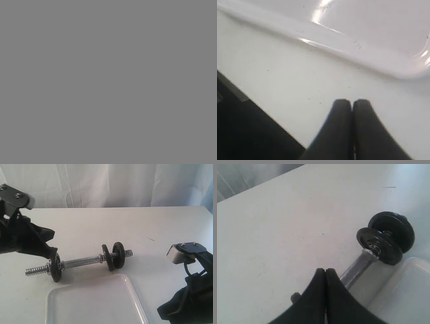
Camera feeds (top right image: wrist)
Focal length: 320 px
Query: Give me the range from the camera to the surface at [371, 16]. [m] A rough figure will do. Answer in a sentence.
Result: From the viewpoint of this photo, the surface at [371, 16] is 0.28 metres away.
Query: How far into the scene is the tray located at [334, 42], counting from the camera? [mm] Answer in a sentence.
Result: From where the picture was taken, the tray located at [334, 42] is about 293 millimetres away.
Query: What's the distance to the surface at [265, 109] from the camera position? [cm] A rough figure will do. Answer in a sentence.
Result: Seen from the camera, the surface at [265, 109] lies at a depth of 33 centimetres.
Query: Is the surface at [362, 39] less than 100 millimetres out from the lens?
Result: no
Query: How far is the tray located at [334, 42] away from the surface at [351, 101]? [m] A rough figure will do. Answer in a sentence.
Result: Measured in 3D, the distance from the tray located at [334, 42] to the surface at [351, 101] is 0.06 metres.
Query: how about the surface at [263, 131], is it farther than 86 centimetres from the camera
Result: no
